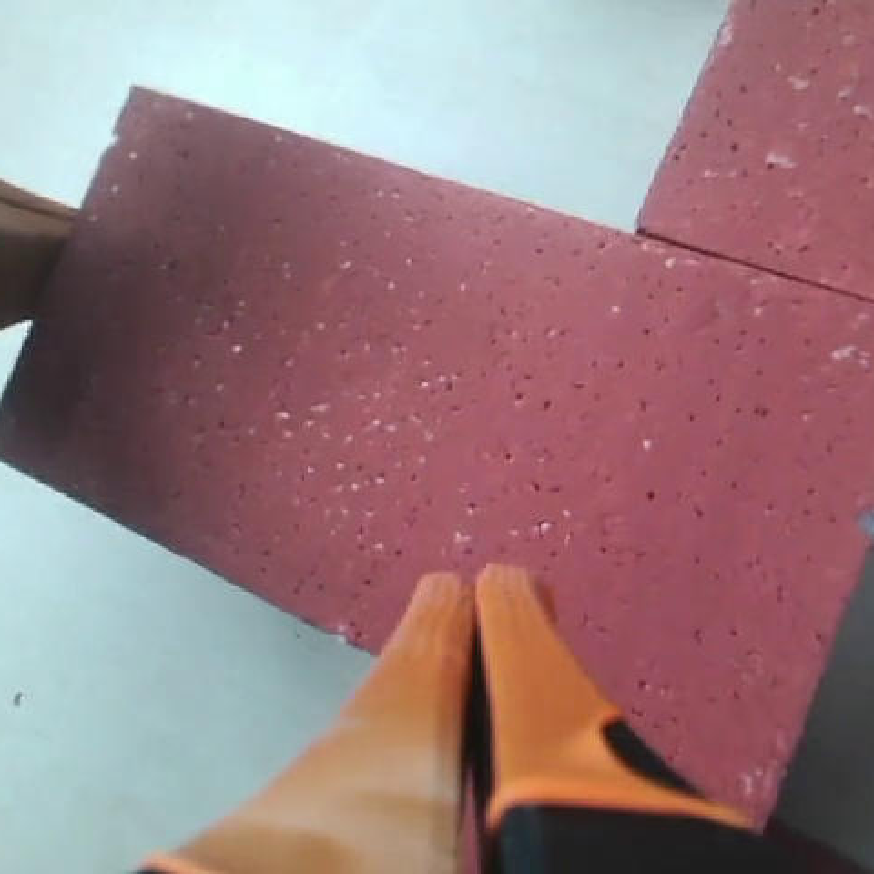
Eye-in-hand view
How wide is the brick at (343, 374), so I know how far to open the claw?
I'd estimate 11.1 cm.

